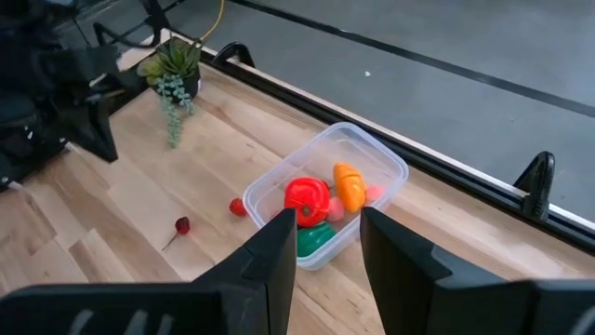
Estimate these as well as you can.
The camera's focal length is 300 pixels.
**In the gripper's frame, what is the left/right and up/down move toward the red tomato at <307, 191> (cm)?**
0.7 to the left; 9.7 down

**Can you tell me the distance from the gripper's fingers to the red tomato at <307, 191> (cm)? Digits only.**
25.3

